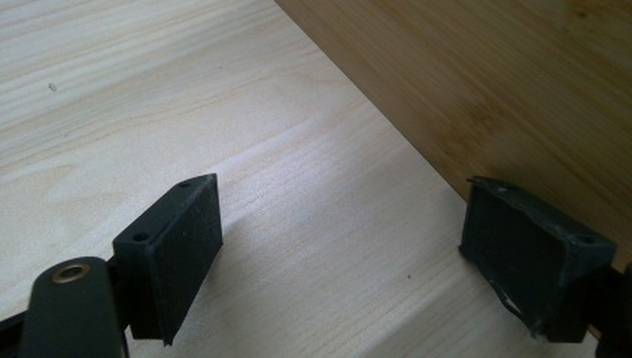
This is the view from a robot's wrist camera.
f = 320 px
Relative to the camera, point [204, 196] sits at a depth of 9 cm.
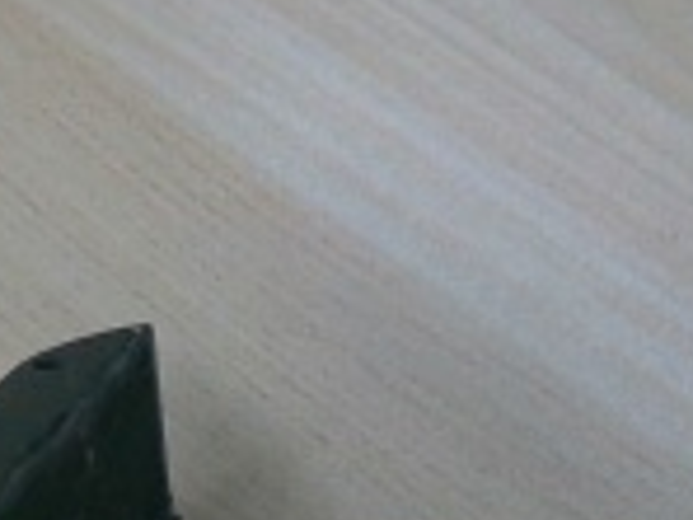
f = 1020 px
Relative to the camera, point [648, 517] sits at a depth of 10 cm.
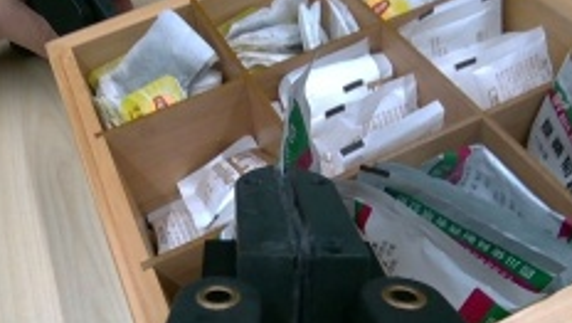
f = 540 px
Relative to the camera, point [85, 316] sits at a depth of 25 cm.
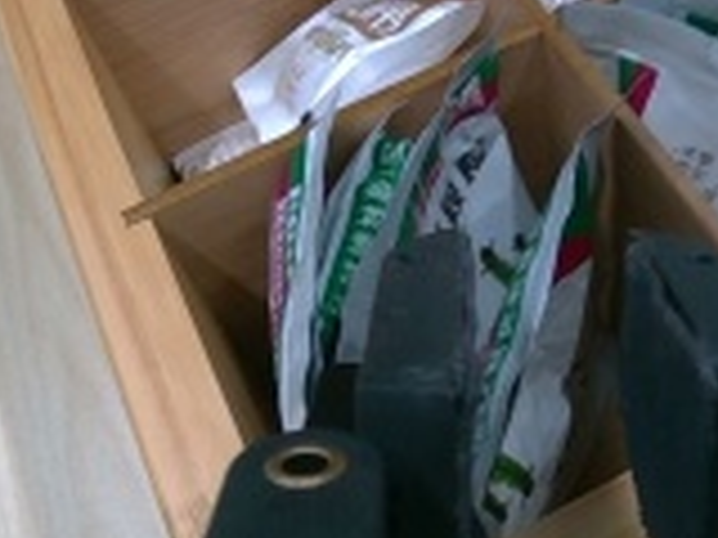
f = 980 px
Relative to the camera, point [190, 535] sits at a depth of 11 cm.
